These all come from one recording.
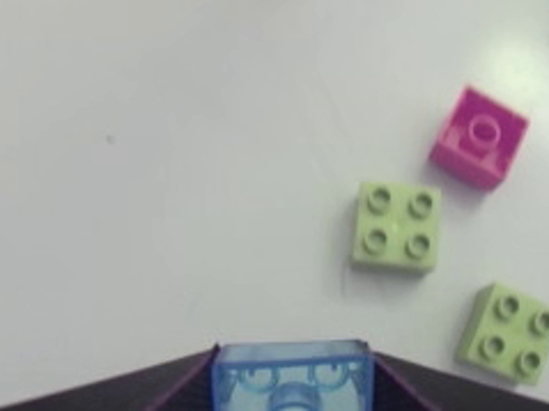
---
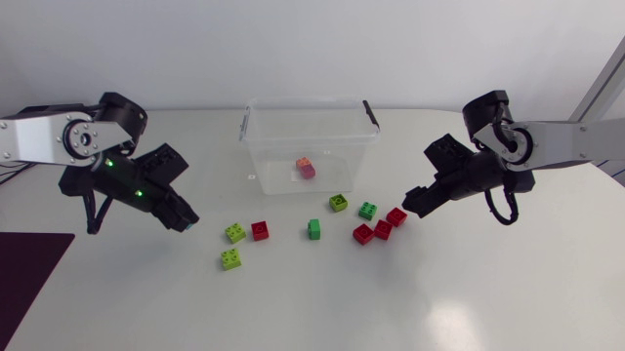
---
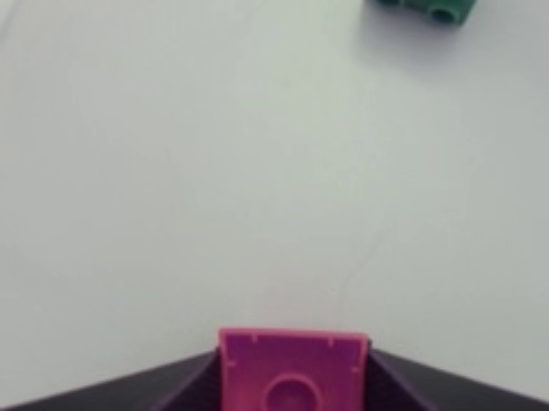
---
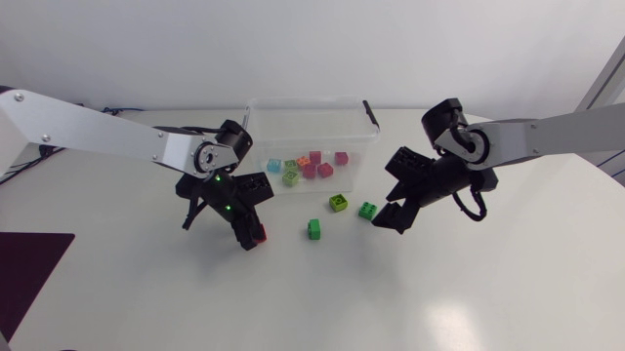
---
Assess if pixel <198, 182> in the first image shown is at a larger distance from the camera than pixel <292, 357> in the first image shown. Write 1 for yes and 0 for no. 1
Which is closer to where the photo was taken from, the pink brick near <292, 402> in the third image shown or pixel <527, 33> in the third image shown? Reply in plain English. The pink brick near <292, 402> in the third image shown, I think.
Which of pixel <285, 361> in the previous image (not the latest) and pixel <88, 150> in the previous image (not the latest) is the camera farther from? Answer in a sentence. The farther one is pixel <88, 150> in the previous image (not the latest).
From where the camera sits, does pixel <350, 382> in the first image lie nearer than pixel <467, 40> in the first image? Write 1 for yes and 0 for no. 1
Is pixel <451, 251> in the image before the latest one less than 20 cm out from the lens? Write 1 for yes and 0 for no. 1
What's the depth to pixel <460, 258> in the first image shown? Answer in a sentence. That's 20.3 cm.
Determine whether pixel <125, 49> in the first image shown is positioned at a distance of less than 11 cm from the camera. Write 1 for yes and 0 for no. 0
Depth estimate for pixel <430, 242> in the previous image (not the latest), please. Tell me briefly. About 13.0 cm.
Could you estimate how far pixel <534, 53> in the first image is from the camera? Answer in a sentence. Its depth is about 22.9 cm.
